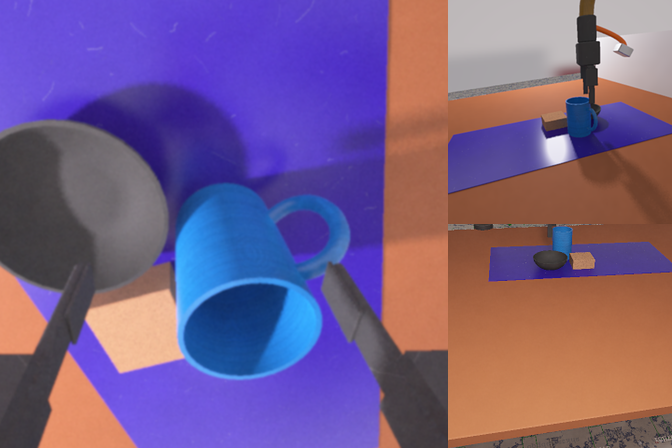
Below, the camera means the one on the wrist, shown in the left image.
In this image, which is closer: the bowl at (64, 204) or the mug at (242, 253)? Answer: the mug
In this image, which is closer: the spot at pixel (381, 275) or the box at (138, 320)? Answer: the box at (138, 320)
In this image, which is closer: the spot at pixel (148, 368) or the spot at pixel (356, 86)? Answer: the spot at pixel (356, 86)
